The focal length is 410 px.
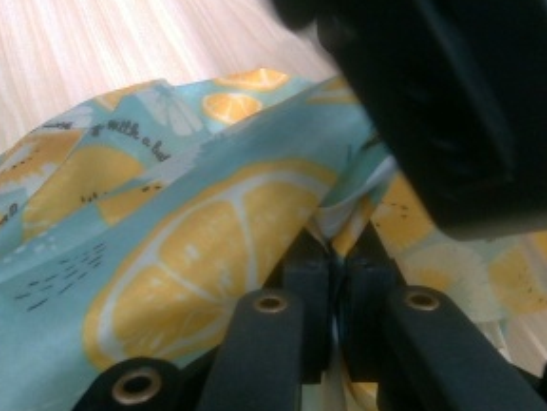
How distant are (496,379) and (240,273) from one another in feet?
0.174

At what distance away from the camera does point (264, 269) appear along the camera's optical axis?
0.091m

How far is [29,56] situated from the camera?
281 millimetres

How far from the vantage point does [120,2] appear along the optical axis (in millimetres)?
327

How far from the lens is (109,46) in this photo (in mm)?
298

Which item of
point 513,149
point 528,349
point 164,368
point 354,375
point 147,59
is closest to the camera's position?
point 513,149

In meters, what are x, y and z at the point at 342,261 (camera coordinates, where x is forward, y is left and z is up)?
(0.085, -0.014, -0.012)

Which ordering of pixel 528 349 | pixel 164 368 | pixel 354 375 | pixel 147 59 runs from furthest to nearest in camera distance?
pixel 147 59
pixel 528 349
pixel 354 375
pixel 164 368

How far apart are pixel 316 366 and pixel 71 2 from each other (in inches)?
13.50

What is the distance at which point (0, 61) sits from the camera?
27.5 centimetres

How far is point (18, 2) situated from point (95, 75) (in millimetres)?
96

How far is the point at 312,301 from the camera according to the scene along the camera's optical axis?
8.0 centimetres

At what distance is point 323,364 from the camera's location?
3.23 inches

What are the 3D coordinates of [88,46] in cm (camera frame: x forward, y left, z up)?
(29.5, 13.1, 11.3)

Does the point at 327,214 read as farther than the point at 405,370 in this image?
Yes

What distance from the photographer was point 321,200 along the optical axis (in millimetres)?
94

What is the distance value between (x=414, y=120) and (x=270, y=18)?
1.105 ft

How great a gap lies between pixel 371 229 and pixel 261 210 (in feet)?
0.085

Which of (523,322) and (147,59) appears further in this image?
(147,59)

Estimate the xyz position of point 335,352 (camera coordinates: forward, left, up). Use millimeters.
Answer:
(84, -13, -30)

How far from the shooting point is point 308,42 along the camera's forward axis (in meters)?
0.339

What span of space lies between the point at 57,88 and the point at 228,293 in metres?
0.240

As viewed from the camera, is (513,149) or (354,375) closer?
(513,149)
